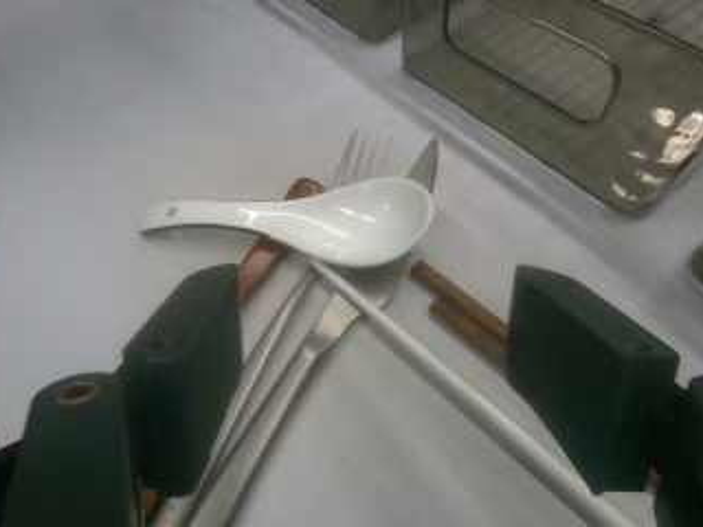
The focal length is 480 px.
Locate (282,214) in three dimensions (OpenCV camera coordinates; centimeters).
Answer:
(-3.0, -2.1, 20.4)

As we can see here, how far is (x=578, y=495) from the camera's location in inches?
6.15

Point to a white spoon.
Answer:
(306,220)

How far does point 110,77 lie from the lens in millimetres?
284

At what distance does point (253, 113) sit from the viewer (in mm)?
261

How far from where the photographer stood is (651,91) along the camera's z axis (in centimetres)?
16.7

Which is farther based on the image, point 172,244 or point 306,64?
point 306,64

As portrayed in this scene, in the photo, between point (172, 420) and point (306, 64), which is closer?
point (172, 420)

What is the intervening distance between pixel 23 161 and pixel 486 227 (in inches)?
9.62

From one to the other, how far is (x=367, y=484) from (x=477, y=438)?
1.62 inches

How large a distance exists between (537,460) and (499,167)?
131 millimetres

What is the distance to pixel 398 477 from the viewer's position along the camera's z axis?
16.2 centimetres

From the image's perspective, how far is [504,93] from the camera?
22.0cm

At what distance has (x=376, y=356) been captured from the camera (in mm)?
185

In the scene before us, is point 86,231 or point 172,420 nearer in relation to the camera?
point 172,420

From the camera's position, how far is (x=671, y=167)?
0.604ft

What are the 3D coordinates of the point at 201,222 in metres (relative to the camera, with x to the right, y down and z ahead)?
(-0.066, -0.018, 0.206)

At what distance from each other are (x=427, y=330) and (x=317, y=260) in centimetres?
5.3
